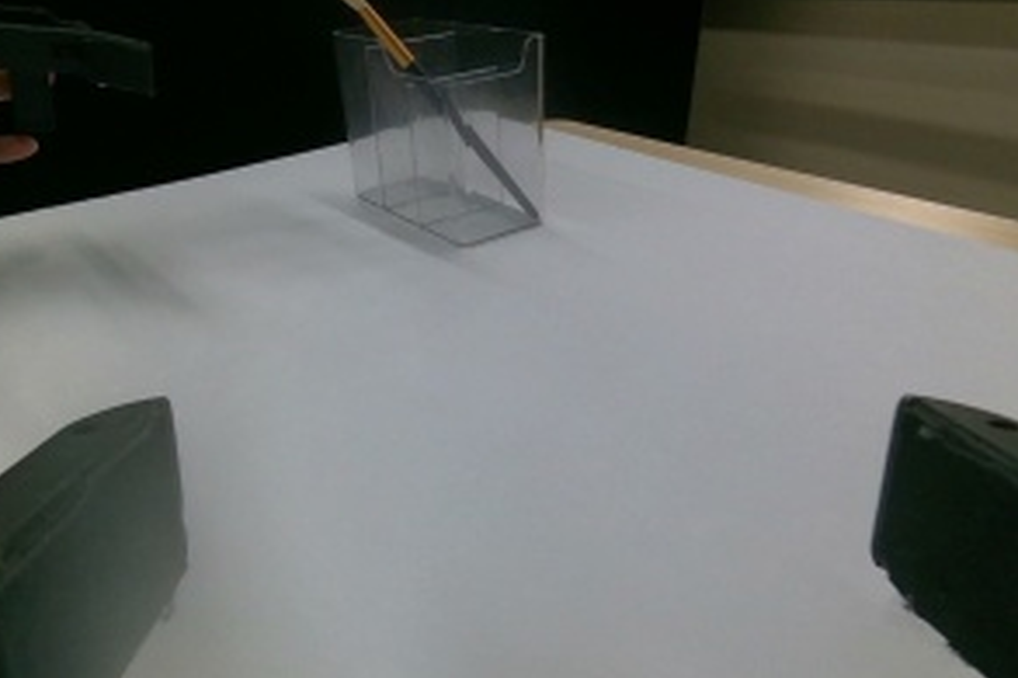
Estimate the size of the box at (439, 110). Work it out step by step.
Real size ≈ 12.4 cm
Edges: (439, 29), (439, 238)
Apparent size = 238 - 29 = 209 px
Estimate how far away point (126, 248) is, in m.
0.445
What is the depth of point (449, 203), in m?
0.401
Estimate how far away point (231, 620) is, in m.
0.200
